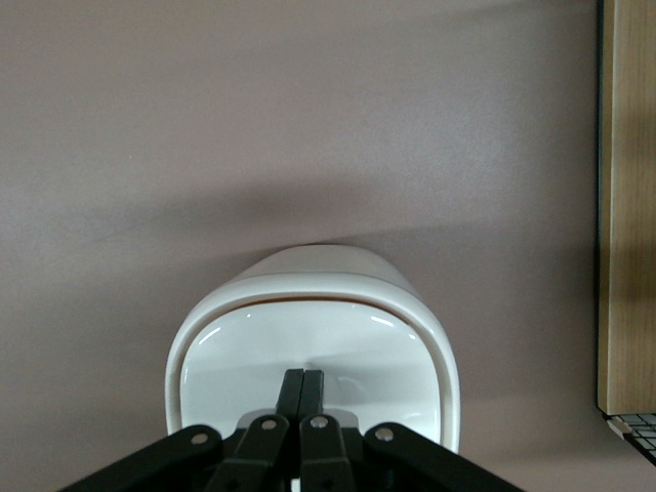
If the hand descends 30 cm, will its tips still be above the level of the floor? No
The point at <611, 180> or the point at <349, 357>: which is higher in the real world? The point at <349, 357>
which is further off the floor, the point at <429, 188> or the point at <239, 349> The point at <239, 349>
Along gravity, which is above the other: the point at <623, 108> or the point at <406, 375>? The point at <406, 375>
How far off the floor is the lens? 29.3 cm
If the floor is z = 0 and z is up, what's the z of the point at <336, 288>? 13.0 cm
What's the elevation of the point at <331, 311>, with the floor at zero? 13.5 cm
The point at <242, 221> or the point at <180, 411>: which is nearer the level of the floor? The point at <242, 221>
